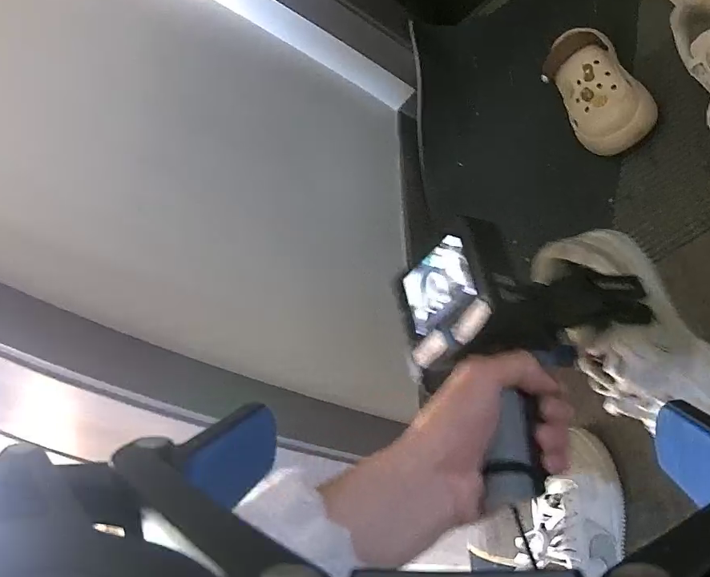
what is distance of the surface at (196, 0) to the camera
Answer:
0.92 meters
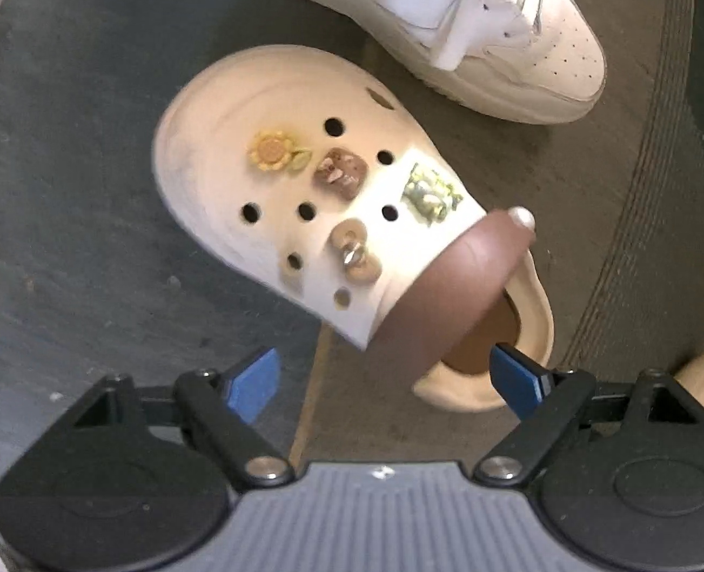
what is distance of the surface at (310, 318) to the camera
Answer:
0.24 meters
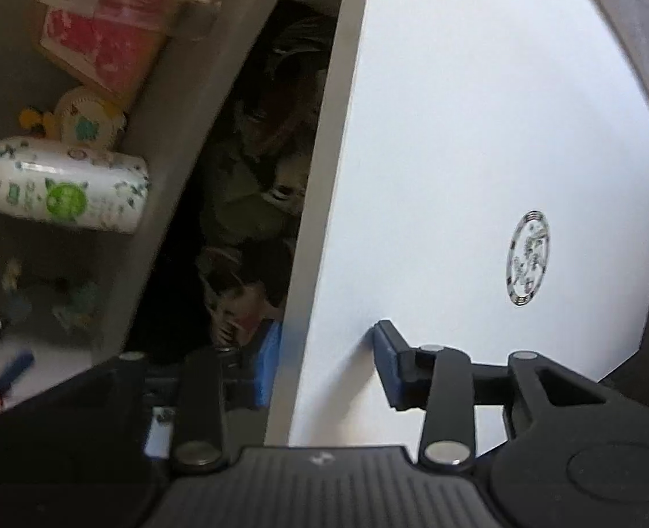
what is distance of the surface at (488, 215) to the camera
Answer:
0.17 meters
